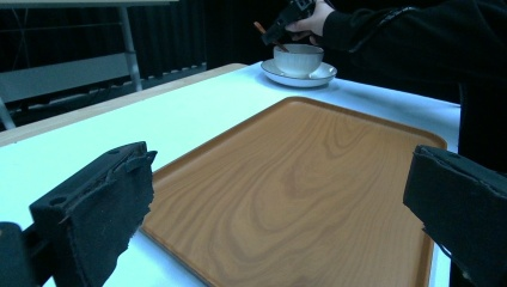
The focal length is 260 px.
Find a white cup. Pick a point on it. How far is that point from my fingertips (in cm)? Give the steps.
Where the fingertips would meet: at (275, 160), depth ≈ 11.4 cm
White cup: at (297, 62), depth ≈ 57.4 cm
Ahead = object depth − fingertip depth = 57.4 − 11.4 = 46.0 cm
Right of the fingertips ≈ 8.7 cm
Down from the fingertips ≈ -18.7 cm
Total distance = √(ahead² + right² + down²) = √(46.0² + 8.7² + (-18.7)²) = 50.4 cm
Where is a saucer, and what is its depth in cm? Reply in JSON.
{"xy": [319, 78], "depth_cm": 58.4}
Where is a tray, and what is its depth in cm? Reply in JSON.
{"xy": [280, 212], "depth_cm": 26.0}
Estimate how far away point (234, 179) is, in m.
0.30
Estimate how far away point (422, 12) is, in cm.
39.6
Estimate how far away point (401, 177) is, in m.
0.32
